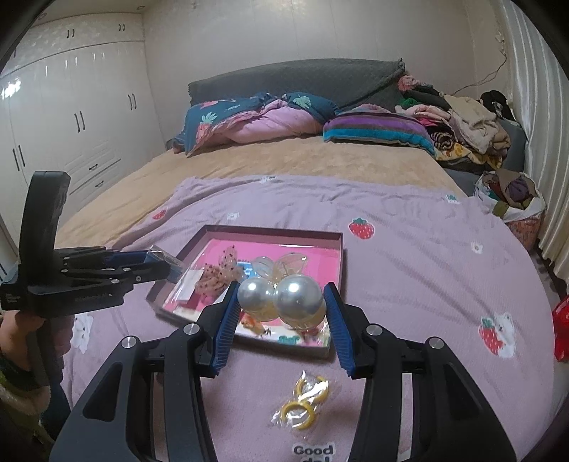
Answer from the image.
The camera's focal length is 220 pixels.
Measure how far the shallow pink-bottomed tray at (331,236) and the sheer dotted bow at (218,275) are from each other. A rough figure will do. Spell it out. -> twenty-two centimetres
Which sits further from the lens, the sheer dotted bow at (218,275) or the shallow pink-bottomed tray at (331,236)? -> the shallow pink-bottomed tray
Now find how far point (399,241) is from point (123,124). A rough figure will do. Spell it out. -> two hundred eighty-five centimetres
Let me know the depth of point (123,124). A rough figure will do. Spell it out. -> one hundred eighty-one centimetres
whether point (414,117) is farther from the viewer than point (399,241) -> yes
